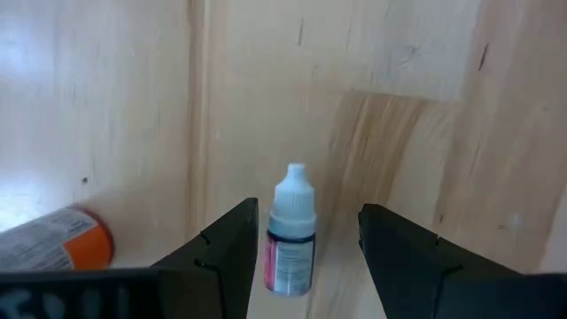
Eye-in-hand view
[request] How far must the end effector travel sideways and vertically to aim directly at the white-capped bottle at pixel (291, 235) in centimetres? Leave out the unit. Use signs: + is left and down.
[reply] +0.8, +0.4
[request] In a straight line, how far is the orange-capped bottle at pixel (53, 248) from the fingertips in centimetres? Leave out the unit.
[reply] 9.7
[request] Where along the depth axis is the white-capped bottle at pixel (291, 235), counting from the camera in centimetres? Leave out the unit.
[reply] 10.2
